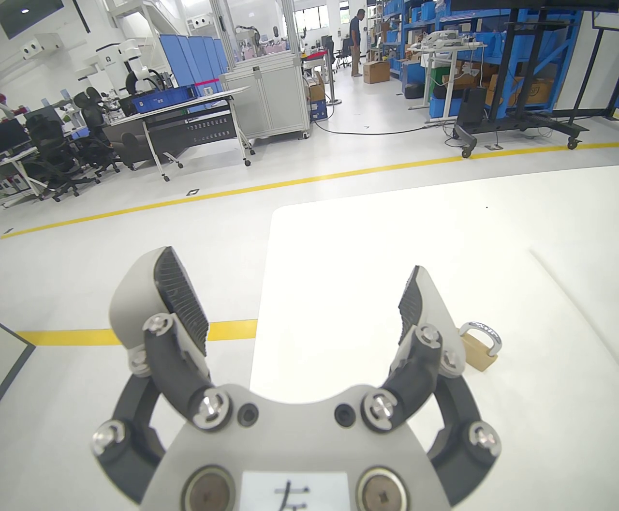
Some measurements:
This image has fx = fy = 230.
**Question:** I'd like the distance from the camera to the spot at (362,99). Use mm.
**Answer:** Approximately 3703 millimetres.

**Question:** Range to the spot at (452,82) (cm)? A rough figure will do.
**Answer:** Approximately 236 centimetres.

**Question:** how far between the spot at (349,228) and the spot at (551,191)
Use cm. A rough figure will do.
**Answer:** Approximately 40 centimetres.

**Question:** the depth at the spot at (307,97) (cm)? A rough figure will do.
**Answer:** Approximately 288 centimetres.

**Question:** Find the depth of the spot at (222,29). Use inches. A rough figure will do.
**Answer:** Approximately 110 inches.

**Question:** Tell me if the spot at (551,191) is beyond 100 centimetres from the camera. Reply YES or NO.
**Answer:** NO.

